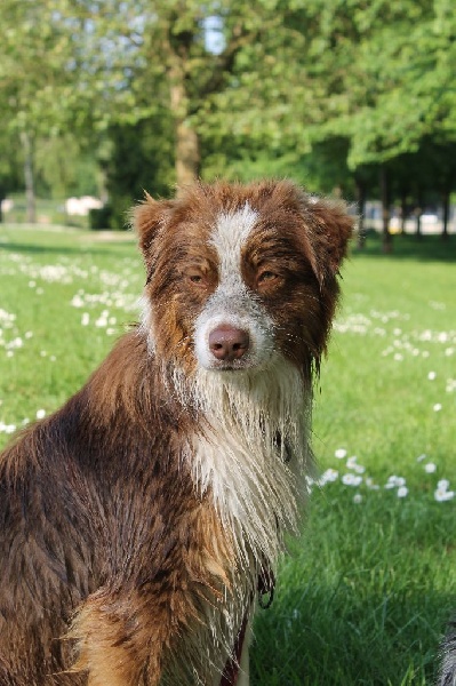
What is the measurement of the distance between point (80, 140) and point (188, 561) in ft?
100

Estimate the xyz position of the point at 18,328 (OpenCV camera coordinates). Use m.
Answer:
(-2.40, -0.16, 9.12)

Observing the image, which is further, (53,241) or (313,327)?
(53,241)

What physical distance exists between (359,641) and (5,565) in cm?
192

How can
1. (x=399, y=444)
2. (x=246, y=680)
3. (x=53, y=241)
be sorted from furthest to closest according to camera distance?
(x=53, y=241) > (x=399, y=444) > (x=246, y=680)

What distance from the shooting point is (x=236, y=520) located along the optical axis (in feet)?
9.18

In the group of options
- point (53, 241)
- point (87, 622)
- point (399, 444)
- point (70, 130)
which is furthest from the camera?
point (53, 241)

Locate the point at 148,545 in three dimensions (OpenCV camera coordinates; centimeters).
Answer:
(-27, 69, 272)

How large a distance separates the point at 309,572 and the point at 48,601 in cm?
202

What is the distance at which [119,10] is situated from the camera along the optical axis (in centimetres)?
2339

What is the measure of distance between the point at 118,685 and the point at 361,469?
3058 millimetres

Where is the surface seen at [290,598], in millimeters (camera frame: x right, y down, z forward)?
(333, 1354, 4219)

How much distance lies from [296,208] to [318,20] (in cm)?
2403

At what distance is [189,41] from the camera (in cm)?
2536

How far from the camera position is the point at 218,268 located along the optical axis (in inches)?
107

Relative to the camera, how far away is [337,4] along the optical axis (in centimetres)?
2266

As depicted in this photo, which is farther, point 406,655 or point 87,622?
point 406,655

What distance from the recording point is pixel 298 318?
280cm

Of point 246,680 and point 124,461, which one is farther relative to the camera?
point 246,680

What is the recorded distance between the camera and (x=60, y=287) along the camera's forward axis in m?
12.8

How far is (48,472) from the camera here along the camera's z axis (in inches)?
115

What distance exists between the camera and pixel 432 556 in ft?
15.6

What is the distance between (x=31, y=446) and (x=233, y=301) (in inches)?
38.8
